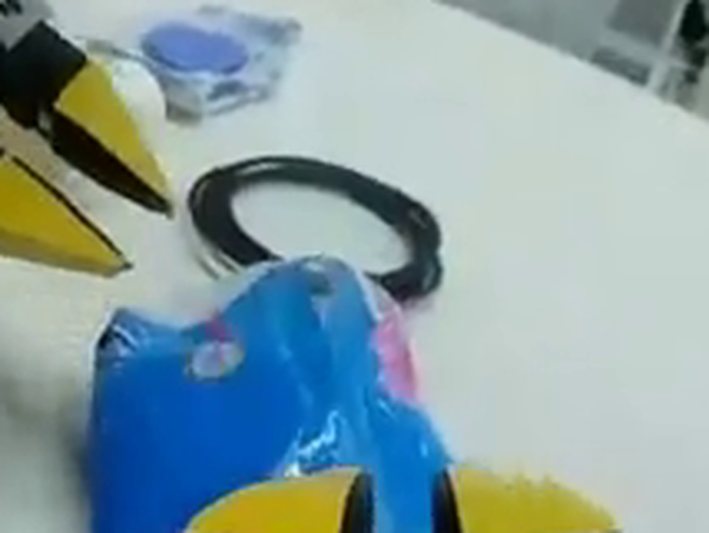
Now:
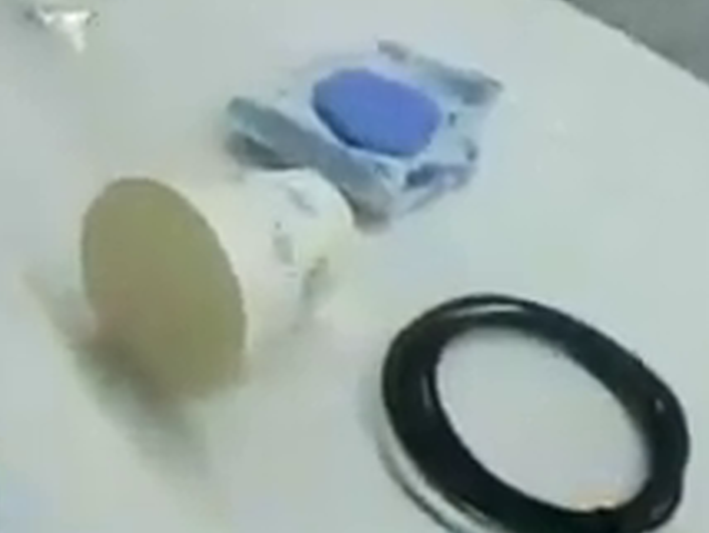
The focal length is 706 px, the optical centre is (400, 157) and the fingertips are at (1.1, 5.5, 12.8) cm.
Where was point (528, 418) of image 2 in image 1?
[309, 228]
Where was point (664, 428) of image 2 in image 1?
[421, 231]
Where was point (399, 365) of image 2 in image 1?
[201, 197]
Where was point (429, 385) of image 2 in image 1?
[225, 208]
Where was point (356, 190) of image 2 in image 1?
[171, 95]
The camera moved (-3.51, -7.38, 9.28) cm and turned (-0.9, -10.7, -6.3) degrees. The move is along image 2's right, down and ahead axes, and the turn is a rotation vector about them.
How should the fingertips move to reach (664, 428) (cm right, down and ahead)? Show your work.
In image 1: (421, 231)
Lens distortion: too large to triangulate
Depth by eye ≈ 26.5 cm
Right of the camera ≈ 11.0 cm
Down from the camera ≈ 11.4 cm
Offset = (right, down, depth) - fingertips = (11.0, 11.4, 26.5) - (1.1, 5.5, 12.8) = (9.9, 5.9, 13.7) cm
Between the fingers? no
